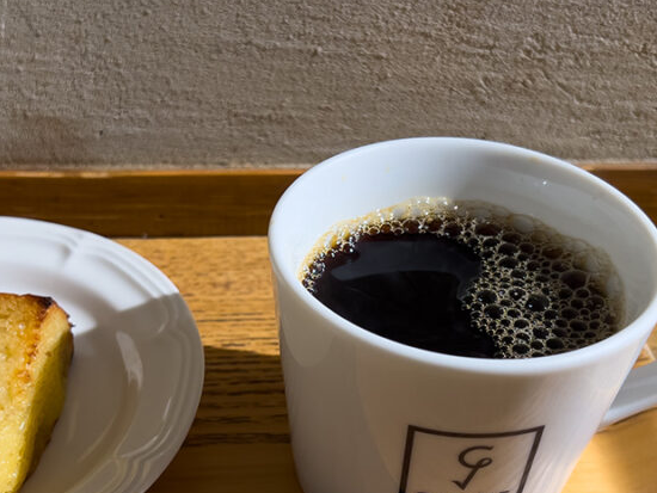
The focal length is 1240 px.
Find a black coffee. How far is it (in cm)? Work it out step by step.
Position in the image: (465, 281)
Opposite edges: (309, 262), (618, 302)
Span in pixels = sqrt((618 - 309)**2 + (302 - 262)**2) = 312 px
True span ~ 7.3 cm
Depth = focal length * true span / span in pixels = 1240 * 7.3 / 312 = 29.0 cm
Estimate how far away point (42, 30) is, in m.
0.363
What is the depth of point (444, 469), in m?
0.266
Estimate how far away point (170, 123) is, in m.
0.387
